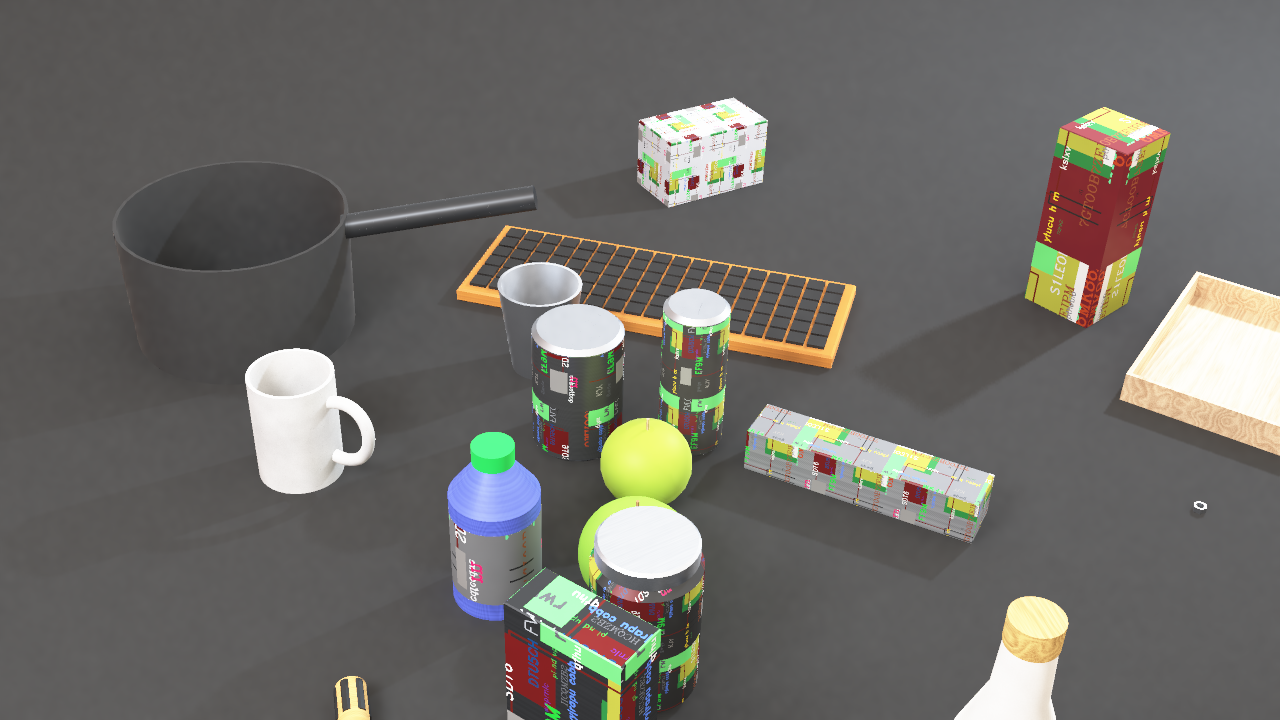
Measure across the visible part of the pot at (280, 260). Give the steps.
Physical span ≈ 35.7 cm
Endpoints: (128, 296), (537, 201)
Span in the image = √((537 - 128)² + (296 - 201)²) = 420 px
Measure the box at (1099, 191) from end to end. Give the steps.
Physical span ≈ 19.4 cm
Endpoints: (1068, 318), (1119, 113)
Span in the image = √((1119 - 1068)² + (318 - 113)²) = 211 px
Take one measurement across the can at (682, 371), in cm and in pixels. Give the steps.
Physical span ≈ 5.1 cm
Endpoints: (660, 370), (725, 374)
Span in the image = √((725 - 660)² + (374 - 370)²) = 65 px
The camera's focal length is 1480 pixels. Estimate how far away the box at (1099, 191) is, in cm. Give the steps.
Distance from the camera = focal length · physical span / span in the image = 1480 · 19.4 / 211 = 136.1 cm
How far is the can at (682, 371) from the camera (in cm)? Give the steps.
Distance from the camera = focal length · physical span / span in the image = 1480 · 5.1 / 65 = 116.1 cm
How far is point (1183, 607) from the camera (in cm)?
108.3
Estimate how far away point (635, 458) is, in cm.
111.8
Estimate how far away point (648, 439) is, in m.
1.12
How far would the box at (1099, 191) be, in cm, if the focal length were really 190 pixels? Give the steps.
Distance from the camera = focal length · physical span / span in the image = 190 · 19.4 / 211 = 17.5 cm
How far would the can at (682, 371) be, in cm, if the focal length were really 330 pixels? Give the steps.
Distance from the camera = focal length · physical span / span in the image = 330 · 5.1 / 65 = 25.9 cm
